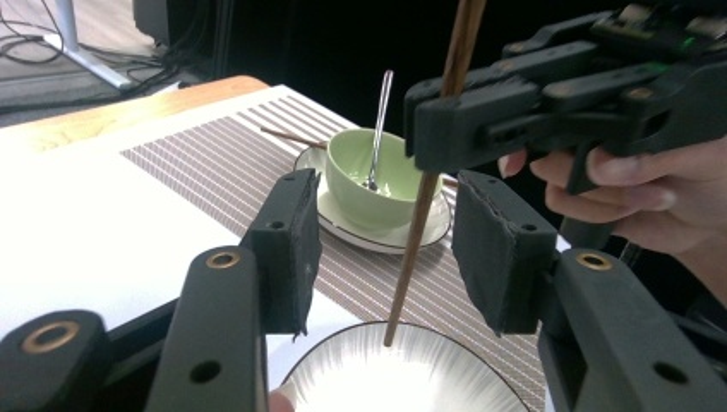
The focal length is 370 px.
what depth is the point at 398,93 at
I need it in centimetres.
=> Somewhere near 134.8 centimetres.
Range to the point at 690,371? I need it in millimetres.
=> Roughly 48 millimetres.
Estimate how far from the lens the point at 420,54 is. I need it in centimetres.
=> The depth is 124.7 centimetres.
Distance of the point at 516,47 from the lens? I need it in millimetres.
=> 162 millimetres or so.
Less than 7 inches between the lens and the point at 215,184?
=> no
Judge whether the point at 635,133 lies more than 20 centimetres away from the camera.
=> no
